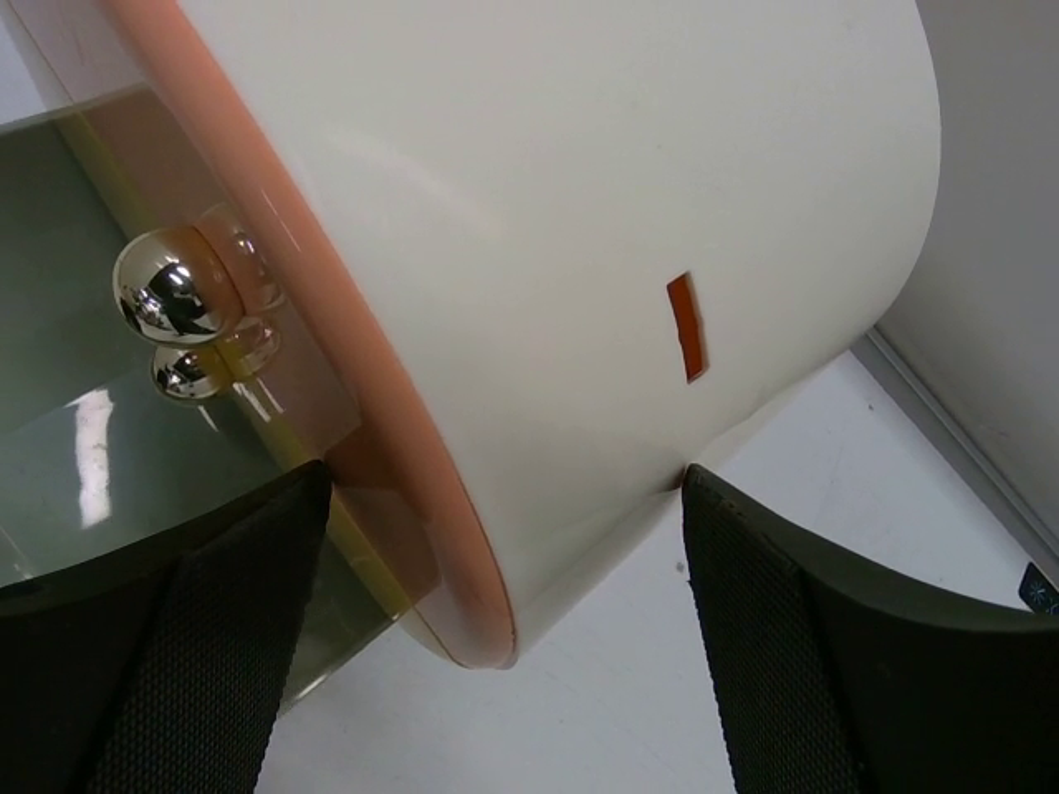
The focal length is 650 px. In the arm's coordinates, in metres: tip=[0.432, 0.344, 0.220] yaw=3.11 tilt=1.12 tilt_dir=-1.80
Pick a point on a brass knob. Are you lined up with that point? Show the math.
Brass knob: pixel (174, 293)
Going straight down, the gripper lands at: (502, 478)
Offset right in the picture ≈ -0.069 m
Offset up in the picture ≈ 0.029 m
Picture right, in the arm's axes = (cos(yaw), sin(yaw)) = (cos(3.11), sin(3.11)) = (-1.000, 0.032)
Picture up, in the arm's axes = (-sin(yaw), cos(yaw)) = (-0.032, -1.000)
Move = offset right × picture right + offset up × picture up = -0.069 × (-1.000, 0.032) + 0.029 × (-0.032, -1.000) = (0.068, -0.031) m
Goal = tip + move = (0.432, 0.344) + (0.068, -0.031) = (0.500, 0.313) m
Length of the move = √(0.068² + (-0.031)²) = 0.075 m
Lined up (within 0.02 m)? 0.075 ≥ 0.02, so no
